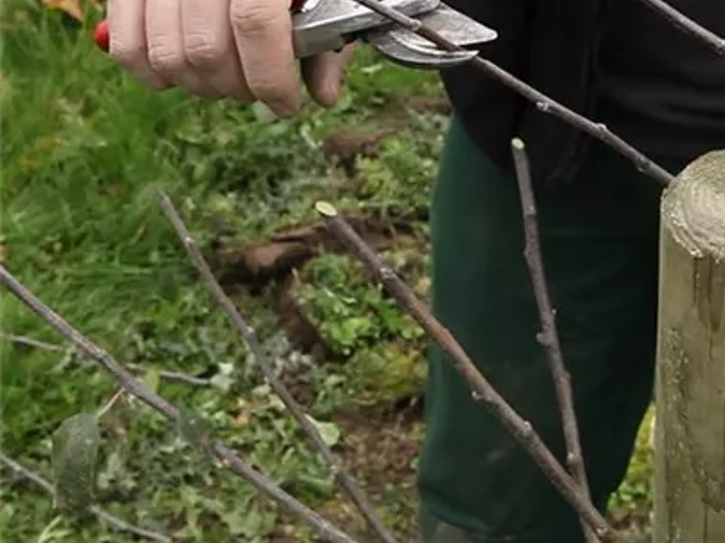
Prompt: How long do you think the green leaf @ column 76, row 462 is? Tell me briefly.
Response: Probably 4.8 cm.

